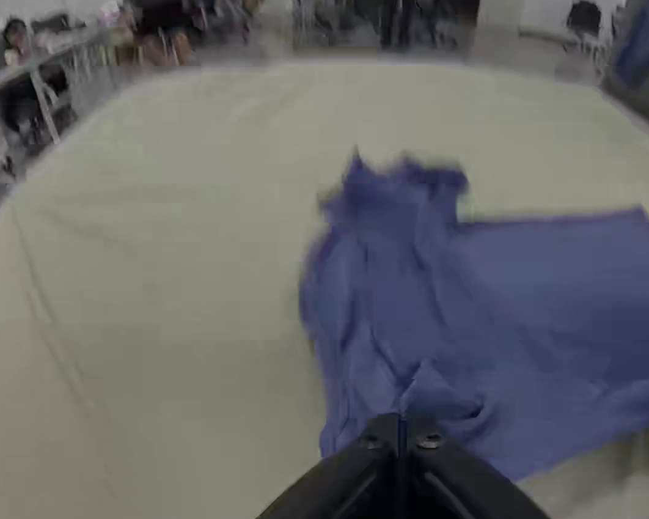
Seen from the camera, which is farther off, the surface at 541,230 or the surface at 415,172? Answer: That's the surface at 415,172.
How far is the surface at 582,255 from where the picture was taken? Answer: Somewhere near 0.375 m.
From this vantage point, how far off is the surface at 502,13? Answer: About 5.116 m from the camera.
How far off is the surface at 228,75 from whoever took this picture? Answer: Depth: 1.031 m.
From the camera, how far is the surface at 577,354? Answer: Approximately 0.281 m.
Tell me how far into the scene the surface at 113,438 sits, measured from the camera. Answer: Around 0.279 m.
Tell me how far it is between the surface at 577,354 and the surface at 415,172. Answer: The distance is about 0.351 m.
